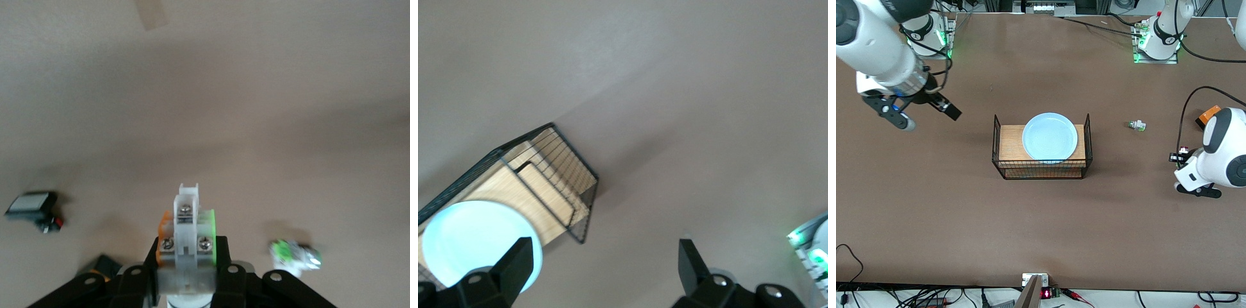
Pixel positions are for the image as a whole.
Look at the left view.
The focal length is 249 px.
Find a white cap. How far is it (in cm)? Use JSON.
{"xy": [290, 265], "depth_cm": 32.9}
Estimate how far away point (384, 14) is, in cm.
21.7
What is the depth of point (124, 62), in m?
0.24
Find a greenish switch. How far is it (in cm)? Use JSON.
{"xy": [294, 253], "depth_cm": 33.7}
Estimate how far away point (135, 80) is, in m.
0.25
